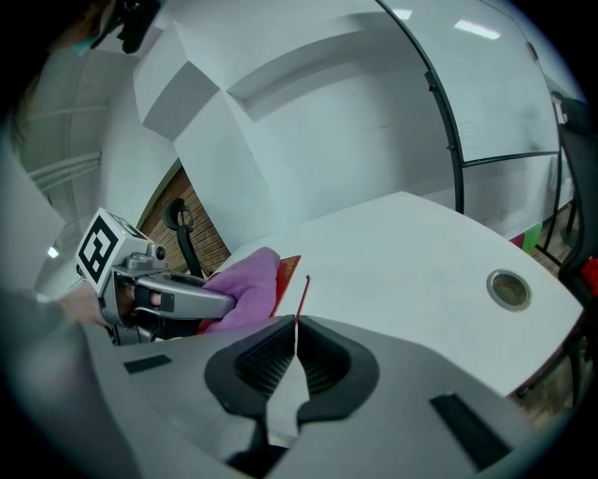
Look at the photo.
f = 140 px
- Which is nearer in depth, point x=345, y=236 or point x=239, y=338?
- Of point x=345, y=236 and point x=239, y=338, nearest the camera position is point x=239, y=338.
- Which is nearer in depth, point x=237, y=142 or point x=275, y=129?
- Of point x=237, y=142 and point x=275, y=129, nearest the camera position is point x=237, y=142.
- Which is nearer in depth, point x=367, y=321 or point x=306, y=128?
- Of point x=367, y=321 and point x=306, y=128, nearest the camera position is point x=367, y=321.
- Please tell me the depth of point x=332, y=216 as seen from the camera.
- The depth of point x=332, y=216 is 53.8 cm.
